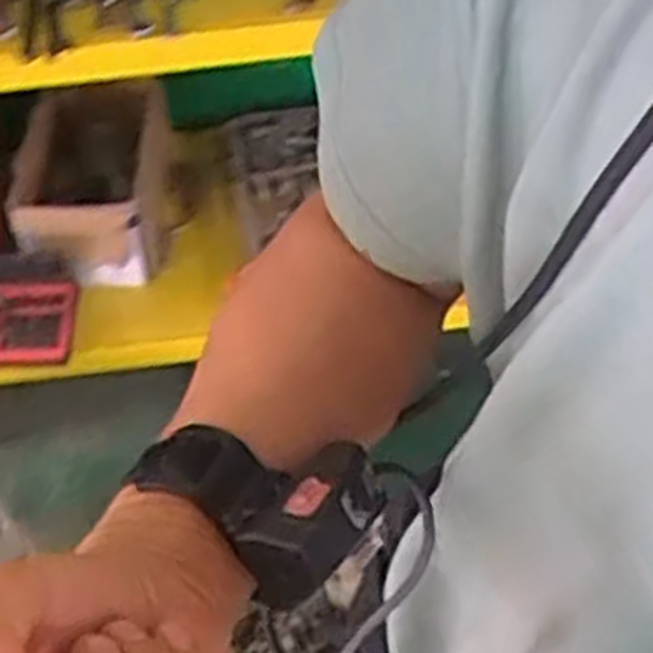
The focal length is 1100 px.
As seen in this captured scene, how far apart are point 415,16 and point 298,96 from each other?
1.550 metres

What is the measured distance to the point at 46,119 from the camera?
1626mm

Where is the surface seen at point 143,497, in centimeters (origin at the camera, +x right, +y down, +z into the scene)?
(-7.1, 6.6, 41.9)

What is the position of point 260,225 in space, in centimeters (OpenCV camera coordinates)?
(-10.5, -16.0, 173.1)

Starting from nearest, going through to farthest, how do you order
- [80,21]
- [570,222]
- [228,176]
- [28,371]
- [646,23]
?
[646,23], [570,222], [80,21], [28,371], [228,176]

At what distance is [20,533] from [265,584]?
40.52 inches

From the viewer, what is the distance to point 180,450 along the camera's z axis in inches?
16.83

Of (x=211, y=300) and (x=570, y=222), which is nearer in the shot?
(x=570, y=222)

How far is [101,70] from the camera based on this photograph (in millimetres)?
1239

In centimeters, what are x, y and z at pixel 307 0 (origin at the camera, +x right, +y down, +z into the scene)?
(-2.3, -38.1, 127.9)

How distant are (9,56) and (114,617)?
966 mm

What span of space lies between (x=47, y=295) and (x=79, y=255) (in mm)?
84

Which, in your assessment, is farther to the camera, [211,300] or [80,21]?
[211,300]

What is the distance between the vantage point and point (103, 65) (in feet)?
4.052

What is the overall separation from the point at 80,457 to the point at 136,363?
0.213 metres

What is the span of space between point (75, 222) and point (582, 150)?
131.9 centimetres

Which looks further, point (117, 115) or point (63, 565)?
point (117, 115)

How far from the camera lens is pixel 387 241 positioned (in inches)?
17.91

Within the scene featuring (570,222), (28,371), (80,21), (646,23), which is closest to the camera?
(646,23)

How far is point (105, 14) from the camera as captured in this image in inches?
49.21

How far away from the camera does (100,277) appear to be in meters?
1.634

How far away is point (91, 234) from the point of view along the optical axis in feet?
5.167

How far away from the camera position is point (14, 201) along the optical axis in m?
1.531
